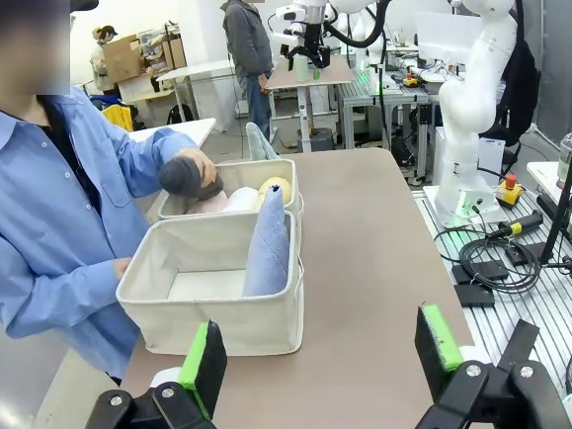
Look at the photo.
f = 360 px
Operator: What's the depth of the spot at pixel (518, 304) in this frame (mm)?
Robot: 714 millimeters
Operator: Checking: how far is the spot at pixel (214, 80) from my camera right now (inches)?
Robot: 149 inches
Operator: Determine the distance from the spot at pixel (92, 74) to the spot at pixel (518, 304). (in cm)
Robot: 497 centimeters
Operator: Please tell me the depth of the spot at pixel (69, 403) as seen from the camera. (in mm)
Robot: 1347 millimeters
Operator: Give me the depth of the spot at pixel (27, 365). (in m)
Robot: 1.54 meters
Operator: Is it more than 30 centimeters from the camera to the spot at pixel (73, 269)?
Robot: Yes
